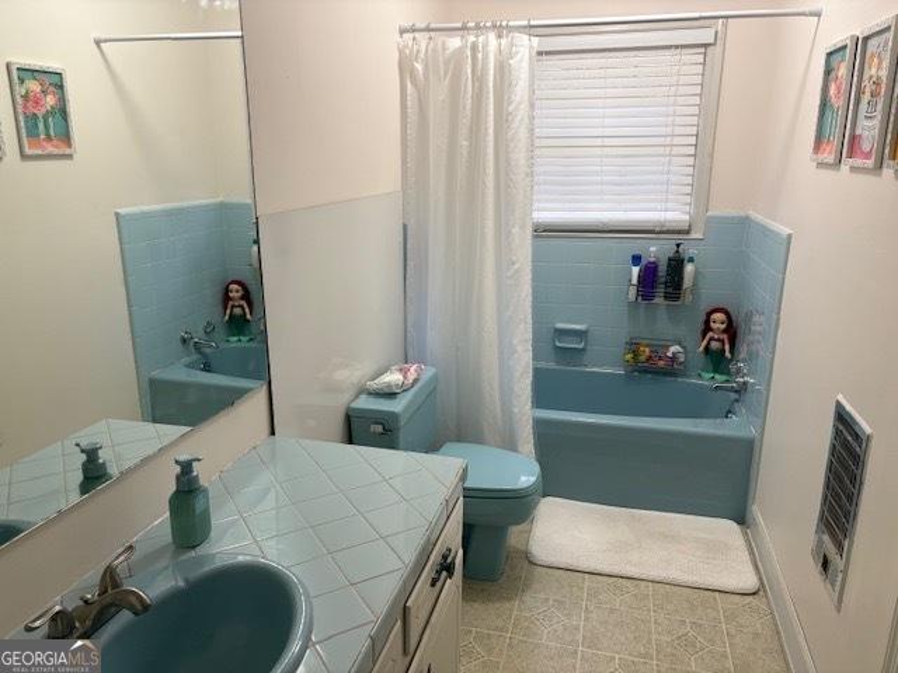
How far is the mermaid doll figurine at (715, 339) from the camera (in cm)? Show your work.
Edge pixels: (724, 307), (712, 378)
Physical span ≈ 36.5 cm
Span in pixels = √((724 − 712)² + (378 − 307)²) = 72 px
Focal length ≈ 640 px
Depth = focal length × physical span ÷ span in pixels = 640 × 36.5 ÷ 72 = 324.4 cm
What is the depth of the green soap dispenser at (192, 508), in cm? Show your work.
Edge pixels: (183, 456), (192, 549)
Physical span ≈ 17.7 cm
Span in pixels = √((192 − 183)² + (549 − 456)²) = 93 px
Depth = focal length × physical span ÷ span in pixels = 640 × 17.7 ÷ 93 = 121.8 cm
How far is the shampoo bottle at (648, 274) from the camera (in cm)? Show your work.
Edge pixels: (652, 247), (646, 301)
Physical span ≈ 27.6 cm
Span in pixels = √((652 − 646)² + (301 − 247)²) = 54 px
Depth = focal length × physical span ÷ span in pixels = 640 × 27.6 ÷ 54 = 327.1 cm
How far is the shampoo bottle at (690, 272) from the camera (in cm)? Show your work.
Edge pixels: (691, 249), (687, 302)
Physical span ≈ 26.2 cm
Span in pixels = √((691 − 687)² + (302 − 249)²) = 53 px
Depth = focal length × physical span ÷ span in pixels = 640 × 26.2 ÷ 53 = 316.4 cm
